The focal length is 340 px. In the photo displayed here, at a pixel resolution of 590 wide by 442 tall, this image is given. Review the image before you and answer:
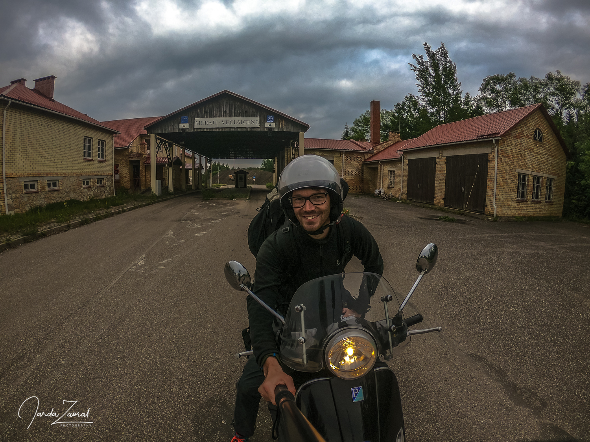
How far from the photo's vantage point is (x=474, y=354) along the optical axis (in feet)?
11.3

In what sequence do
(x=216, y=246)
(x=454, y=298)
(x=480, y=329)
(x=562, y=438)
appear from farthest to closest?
(x=216, y=246) → (x=454, y=298) → (x=480, y=329) → (x=562, y=438)

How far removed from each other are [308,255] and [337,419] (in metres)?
0.89

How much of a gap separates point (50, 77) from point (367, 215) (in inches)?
752

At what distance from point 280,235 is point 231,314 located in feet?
8.95

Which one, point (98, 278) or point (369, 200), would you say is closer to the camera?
point (98, 278)

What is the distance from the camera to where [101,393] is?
275 centimetres

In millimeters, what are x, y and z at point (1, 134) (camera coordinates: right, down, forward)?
(-11243, -3313, 13188)

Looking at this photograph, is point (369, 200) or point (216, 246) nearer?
point (216, 246)

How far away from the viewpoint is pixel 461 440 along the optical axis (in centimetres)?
227

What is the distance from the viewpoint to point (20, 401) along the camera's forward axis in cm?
264

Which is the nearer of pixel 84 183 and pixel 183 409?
pixel 183 409

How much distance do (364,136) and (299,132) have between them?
35.6 metres

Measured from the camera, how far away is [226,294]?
519 cm

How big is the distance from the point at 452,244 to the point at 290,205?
829cm

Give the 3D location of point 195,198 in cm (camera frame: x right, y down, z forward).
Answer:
(-645, -145, 2227)

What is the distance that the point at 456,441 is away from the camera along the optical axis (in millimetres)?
2260

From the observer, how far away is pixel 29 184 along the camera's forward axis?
48.3 ft

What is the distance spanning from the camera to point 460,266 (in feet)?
22.8

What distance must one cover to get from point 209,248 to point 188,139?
21.9 metres

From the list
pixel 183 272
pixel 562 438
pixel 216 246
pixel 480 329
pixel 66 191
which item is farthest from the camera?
pixel 66 191

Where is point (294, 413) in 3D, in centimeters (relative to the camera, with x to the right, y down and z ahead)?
(0, 63, 112)

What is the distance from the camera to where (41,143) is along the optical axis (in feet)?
50.6
